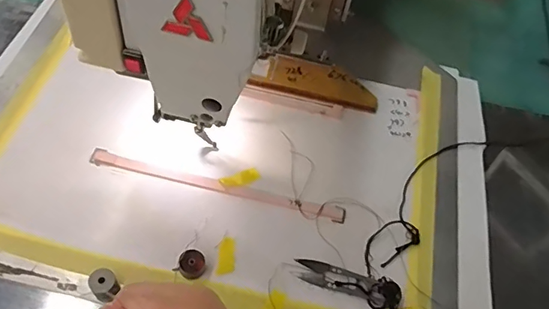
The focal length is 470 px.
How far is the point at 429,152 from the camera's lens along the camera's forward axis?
21.70 inches

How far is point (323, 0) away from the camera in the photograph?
59.9 cm

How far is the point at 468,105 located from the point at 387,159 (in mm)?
142

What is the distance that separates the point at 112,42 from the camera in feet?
1.265

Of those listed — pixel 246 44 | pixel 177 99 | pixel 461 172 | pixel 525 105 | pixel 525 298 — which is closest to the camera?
pixel 246 44

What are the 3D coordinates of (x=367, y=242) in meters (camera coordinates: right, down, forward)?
(0.093, 0.089, 0.478)

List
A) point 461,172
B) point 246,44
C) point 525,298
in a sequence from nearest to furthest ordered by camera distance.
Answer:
point 246,44, point 525,298, point 461,172

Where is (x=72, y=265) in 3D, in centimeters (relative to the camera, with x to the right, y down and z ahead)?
(-18.9, 10.3, 42.9)

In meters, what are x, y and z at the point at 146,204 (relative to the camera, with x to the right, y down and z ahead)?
(-0.133, 0.052, 0.484)

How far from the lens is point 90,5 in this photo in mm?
360

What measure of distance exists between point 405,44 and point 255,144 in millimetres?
276

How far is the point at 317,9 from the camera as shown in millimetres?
606

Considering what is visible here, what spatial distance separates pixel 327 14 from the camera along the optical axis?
0.612 metres

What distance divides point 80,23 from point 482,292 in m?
0.438

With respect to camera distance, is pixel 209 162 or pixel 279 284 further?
pixel 209 162

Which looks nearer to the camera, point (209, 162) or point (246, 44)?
point (246, 44)

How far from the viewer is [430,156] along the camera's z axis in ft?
1.801

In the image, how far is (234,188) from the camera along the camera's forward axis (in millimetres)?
496

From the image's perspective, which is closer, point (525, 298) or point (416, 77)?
point (525, 298)

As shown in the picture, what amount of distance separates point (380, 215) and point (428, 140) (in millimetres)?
122

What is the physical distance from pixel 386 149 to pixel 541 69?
283mm

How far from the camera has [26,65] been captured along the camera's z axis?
562mm
